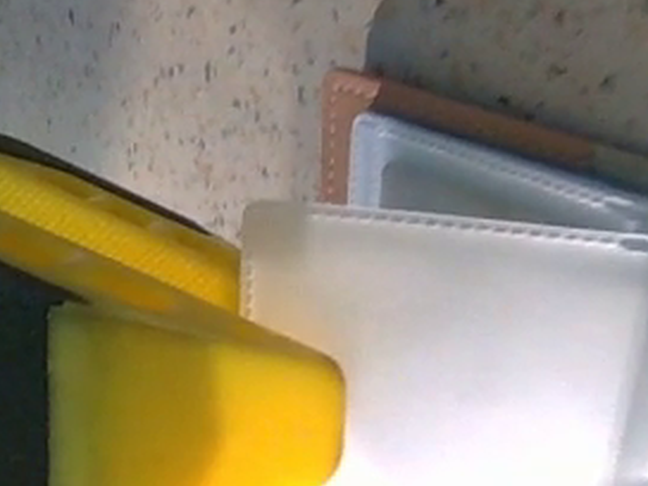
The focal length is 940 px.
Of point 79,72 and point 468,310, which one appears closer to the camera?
point 468,310

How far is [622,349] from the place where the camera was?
0.13 metres

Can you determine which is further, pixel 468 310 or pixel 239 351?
pixel 468 310

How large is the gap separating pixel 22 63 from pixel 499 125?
8.10 inches

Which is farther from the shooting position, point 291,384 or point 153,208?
point 153,208

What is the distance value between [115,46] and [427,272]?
0.14m

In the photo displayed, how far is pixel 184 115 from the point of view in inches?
8.95

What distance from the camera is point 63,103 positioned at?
0.28 metres

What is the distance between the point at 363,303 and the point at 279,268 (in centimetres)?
1.4

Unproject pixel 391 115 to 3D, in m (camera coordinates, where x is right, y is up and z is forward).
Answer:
(0.012, 0.022, 0.162)

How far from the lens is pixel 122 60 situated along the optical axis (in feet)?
0.81

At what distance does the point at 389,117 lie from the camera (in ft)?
0.52

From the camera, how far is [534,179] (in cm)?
13.1

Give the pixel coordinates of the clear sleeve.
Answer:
(489,394)

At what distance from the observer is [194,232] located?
0.483 feet

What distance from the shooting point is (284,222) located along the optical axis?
0.14 metres

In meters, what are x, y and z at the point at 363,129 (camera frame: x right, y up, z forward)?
(0.007, 0.019, 0.159)

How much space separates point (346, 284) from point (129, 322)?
0.176 feet
